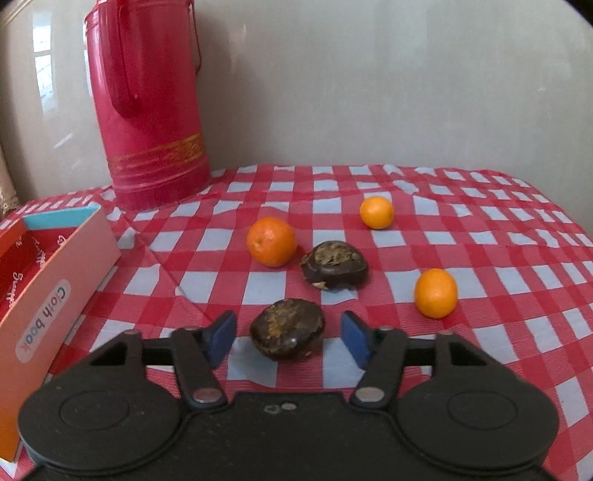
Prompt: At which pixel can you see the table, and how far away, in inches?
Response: column 463, row 185, 13.6 in

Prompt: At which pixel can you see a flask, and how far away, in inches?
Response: column 148, row 111, 10.0 in

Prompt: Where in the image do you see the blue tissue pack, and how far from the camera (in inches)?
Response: not in view

